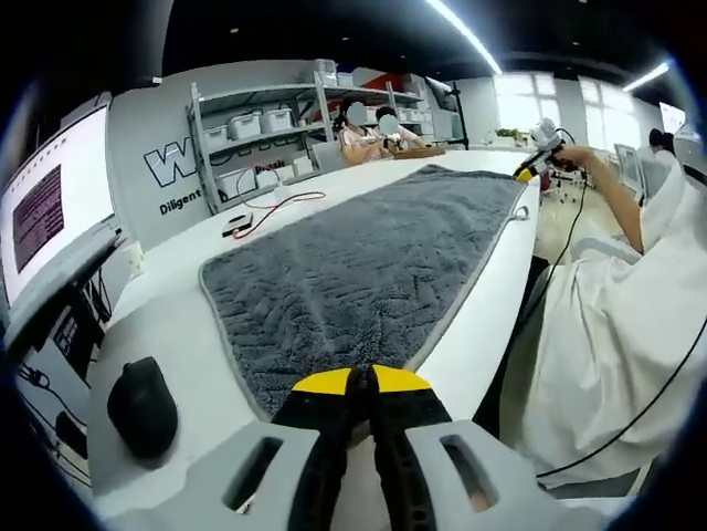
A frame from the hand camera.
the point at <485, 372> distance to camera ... 0.11 m
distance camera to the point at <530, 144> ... 2.52 m
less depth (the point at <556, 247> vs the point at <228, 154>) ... the point at <556, 247>
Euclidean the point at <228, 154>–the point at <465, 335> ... 2.97 m
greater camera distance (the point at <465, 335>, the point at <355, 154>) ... the point at <355, 154>
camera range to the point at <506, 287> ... 0.16 m
